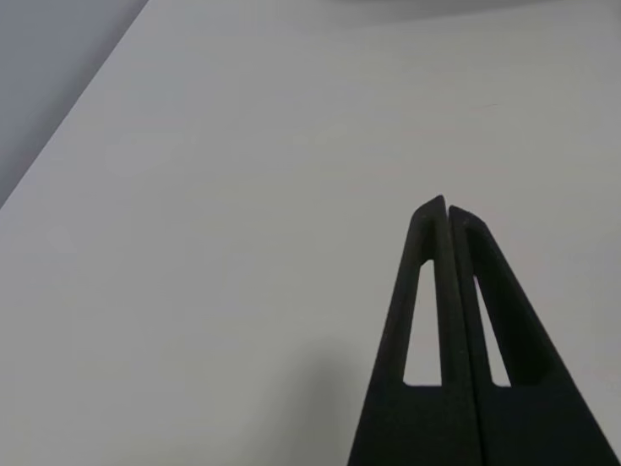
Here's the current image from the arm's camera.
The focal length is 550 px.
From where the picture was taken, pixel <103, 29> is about 0.474 m away.
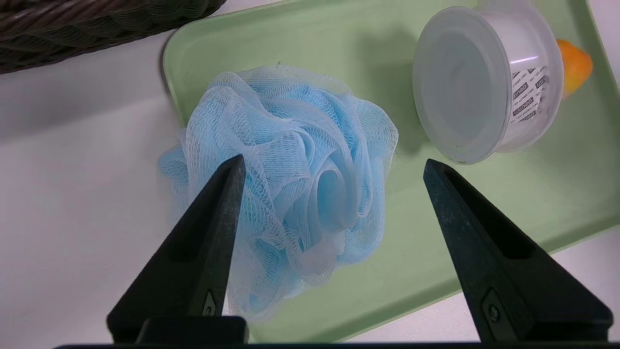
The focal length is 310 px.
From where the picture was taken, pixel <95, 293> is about 0.227 m away.
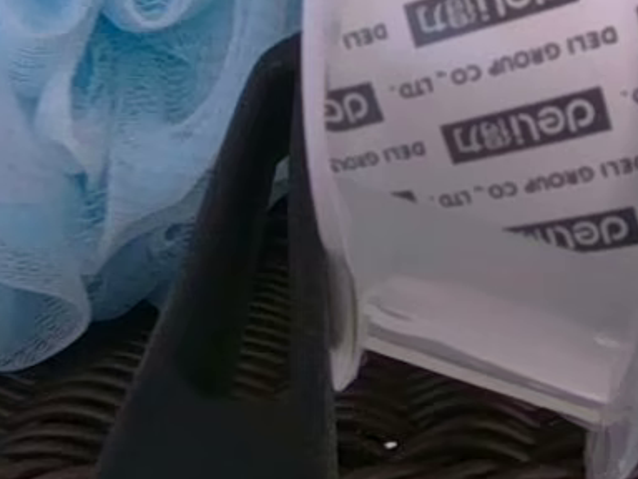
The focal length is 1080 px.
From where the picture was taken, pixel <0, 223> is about 0.156 m away.
